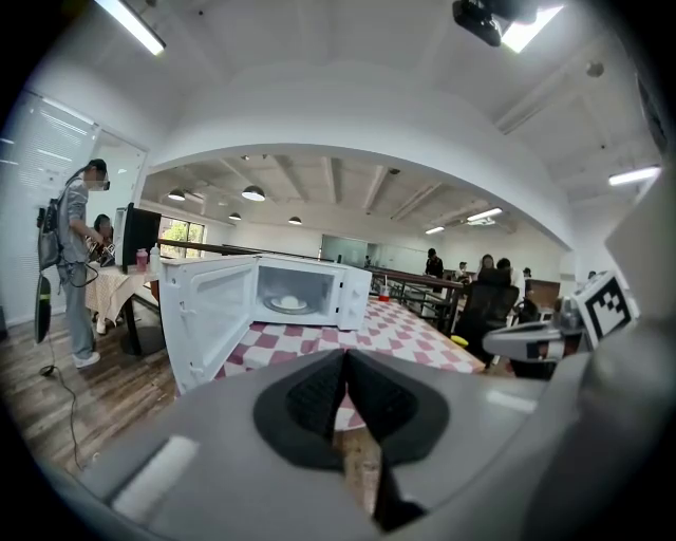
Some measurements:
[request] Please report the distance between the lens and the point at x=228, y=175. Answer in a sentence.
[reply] Its depth is about 12.0 feet.
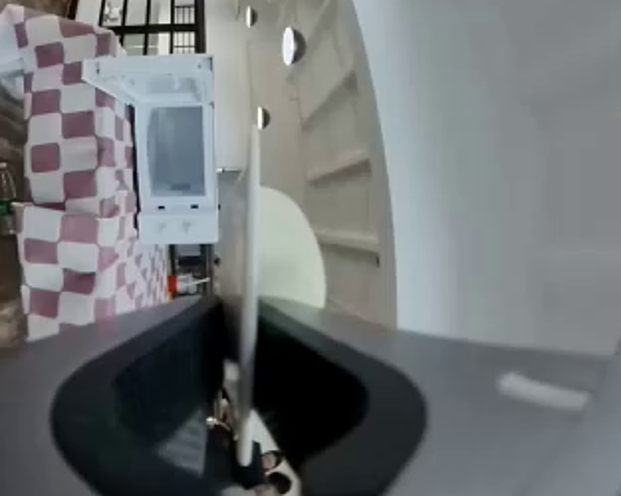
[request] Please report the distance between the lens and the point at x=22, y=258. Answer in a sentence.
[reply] Its depth is about 1.7 feet.
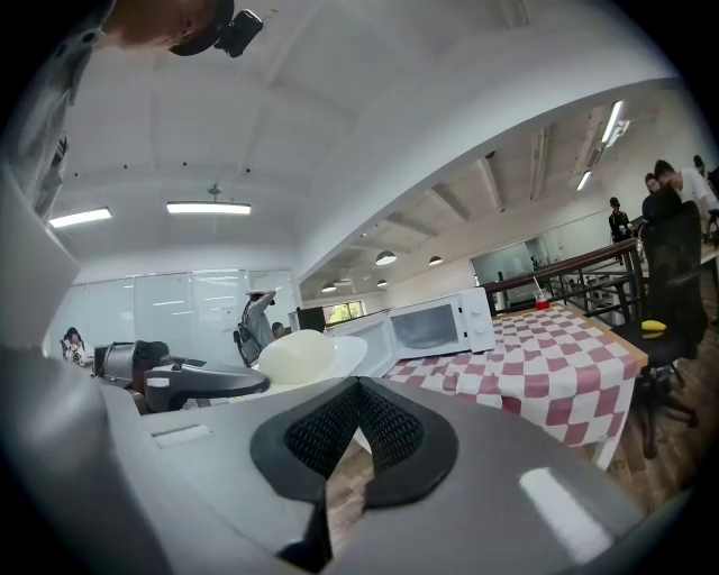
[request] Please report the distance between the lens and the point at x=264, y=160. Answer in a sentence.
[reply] Its depth is about 7.2 feet.
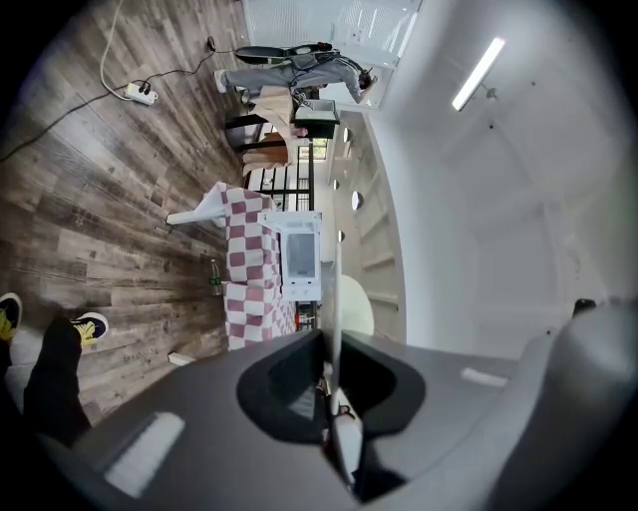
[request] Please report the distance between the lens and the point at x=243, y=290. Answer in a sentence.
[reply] Its depth is about 2.1 feet.
